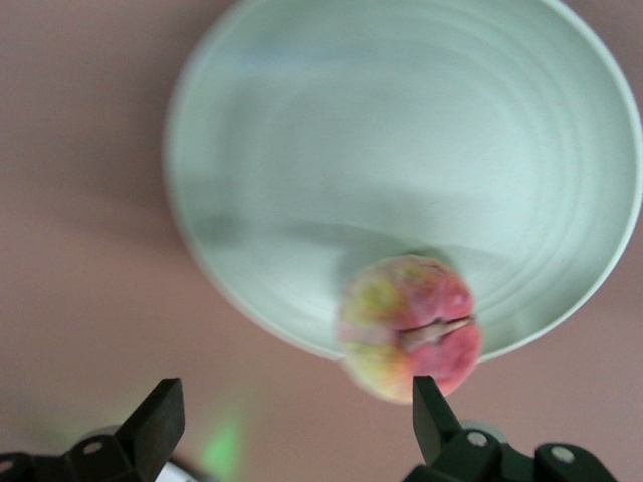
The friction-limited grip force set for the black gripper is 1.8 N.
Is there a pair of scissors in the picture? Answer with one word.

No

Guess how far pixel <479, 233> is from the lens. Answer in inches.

Approx. 8.2 in

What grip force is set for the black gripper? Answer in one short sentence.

The grip force is set to 1.8 N.

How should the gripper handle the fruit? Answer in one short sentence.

Grip it gently around its sides so it isn't bruised or dropped.

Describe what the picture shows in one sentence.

A red and yellow fruit sits at the edge of a pale green round dish on a pinkish surface, with two black gripper fingers at the bottom of the view.

